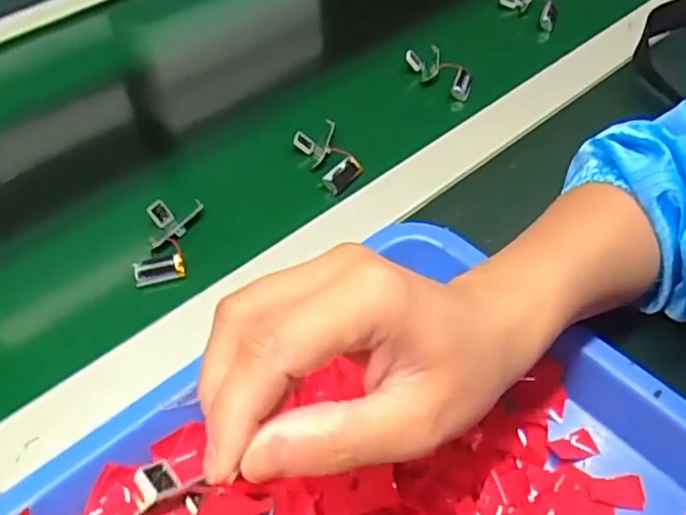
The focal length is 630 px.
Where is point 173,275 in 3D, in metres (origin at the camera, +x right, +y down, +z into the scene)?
(-0.110, 0.012, 0.406)

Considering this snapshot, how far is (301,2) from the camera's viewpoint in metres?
1.146

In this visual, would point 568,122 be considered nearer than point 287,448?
No

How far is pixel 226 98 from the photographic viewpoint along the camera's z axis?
1675 millimetres

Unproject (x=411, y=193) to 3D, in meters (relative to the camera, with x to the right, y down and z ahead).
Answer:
(0.048, -0.045, 0.437)

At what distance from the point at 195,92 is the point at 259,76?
0.575 ft

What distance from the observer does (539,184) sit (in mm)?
450

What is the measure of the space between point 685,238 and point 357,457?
0.217m

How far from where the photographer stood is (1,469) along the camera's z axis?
0.327 m

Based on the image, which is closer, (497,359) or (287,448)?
(287,448)

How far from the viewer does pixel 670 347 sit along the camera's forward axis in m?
0.349

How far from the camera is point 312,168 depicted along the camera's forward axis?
46.6cm

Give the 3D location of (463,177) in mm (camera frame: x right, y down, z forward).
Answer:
(86, -57, 449)

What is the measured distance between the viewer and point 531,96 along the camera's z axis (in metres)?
0.511

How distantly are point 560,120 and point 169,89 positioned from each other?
1235 mm

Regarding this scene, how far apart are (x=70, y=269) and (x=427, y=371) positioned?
1298 mm

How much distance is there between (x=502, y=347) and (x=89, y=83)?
1190 mm

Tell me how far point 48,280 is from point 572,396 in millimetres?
1259

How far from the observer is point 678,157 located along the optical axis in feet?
1.020

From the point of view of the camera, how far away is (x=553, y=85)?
52.2cm

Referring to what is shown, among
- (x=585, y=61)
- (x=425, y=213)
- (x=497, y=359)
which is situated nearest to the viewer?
(x=497, y=359)

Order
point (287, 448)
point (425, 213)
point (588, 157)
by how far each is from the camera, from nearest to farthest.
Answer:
point (287, 448)
point (588, 157)
point (425, 213)

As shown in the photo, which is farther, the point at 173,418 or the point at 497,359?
the point at 173,418
